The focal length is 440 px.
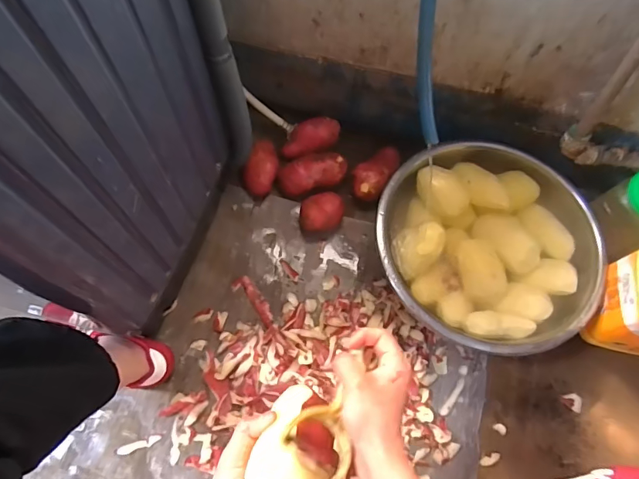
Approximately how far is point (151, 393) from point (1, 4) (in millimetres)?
623

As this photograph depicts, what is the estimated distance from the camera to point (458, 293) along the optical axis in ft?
2.425

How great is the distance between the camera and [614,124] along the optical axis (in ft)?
2.404

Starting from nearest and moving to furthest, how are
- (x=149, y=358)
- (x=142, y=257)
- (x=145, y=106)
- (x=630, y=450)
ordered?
(x=145, y=106) → (x=142, y=257) → (x=149, y=358) → (x=630, y=450)

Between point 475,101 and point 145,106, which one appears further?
point 475,101

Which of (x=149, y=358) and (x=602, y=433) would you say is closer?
(x=149, y=358)

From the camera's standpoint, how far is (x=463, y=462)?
729mm

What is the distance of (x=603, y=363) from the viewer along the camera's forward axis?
2.577ft

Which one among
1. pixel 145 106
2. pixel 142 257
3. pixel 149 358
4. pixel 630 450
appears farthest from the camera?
pixel 630 450

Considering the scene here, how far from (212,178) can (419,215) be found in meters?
0.379

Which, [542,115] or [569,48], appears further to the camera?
[542,115]

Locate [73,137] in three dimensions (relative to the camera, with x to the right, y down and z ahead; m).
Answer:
(-0.223, -0.092, 0.401)

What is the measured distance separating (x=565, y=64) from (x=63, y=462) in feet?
3.275

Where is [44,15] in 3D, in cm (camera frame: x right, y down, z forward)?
(-20.5, -16.7, 33.0)

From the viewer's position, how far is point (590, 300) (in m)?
0.728

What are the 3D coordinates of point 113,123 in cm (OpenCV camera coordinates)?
(-20.9, -11.8, 44.8)

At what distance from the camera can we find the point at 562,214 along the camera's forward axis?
802 millimetres

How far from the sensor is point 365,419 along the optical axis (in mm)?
367

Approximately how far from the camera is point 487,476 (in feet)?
2.407

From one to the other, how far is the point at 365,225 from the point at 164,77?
484 millimetres

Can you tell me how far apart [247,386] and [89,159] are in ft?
1.537

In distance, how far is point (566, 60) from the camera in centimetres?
65.6

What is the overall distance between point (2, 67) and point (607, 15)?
2.227 ft
